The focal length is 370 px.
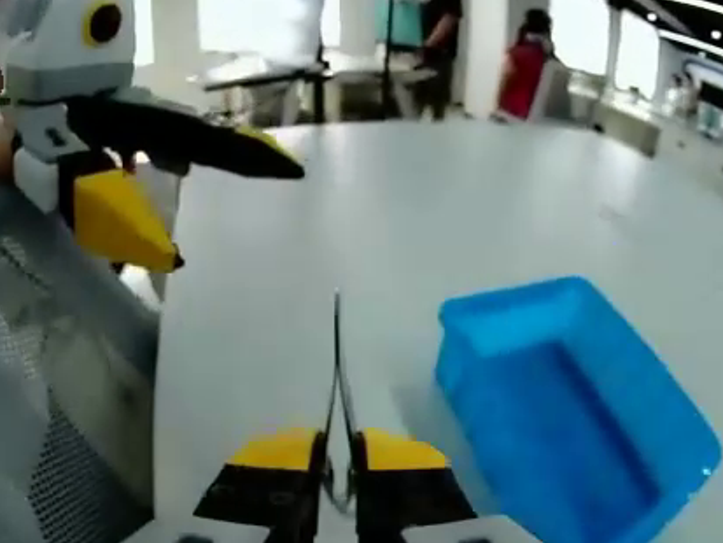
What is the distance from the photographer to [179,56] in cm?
331.6

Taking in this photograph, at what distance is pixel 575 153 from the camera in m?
0.713

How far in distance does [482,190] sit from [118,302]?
0.448 m

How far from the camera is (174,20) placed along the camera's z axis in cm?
304.9

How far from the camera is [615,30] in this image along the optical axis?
3610 mm

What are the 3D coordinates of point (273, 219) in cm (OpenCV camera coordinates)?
(-9.4, -5.5, 38.8)

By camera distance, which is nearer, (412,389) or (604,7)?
(412,389)

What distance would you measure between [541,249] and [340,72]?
1.858 metres

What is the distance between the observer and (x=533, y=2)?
294.4 centimetres

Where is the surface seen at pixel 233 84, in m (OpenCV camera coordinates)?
(-0.260, -0.382, 0.663)

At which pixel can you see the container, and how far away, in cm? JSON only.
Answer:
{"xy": [569, 410], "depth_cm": 20.3}

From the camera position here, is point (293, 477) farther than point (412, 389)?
No

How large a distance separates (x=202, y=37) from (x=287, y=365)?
4371 mm

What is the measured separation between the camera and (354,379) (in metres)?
0.228

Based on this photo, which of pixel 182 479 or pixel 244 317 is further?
pixel 244 317

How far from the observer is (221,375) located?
22.0cm

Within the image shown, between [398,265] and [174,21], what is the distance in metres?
4.406

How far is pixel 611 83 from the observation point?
13.143 ft
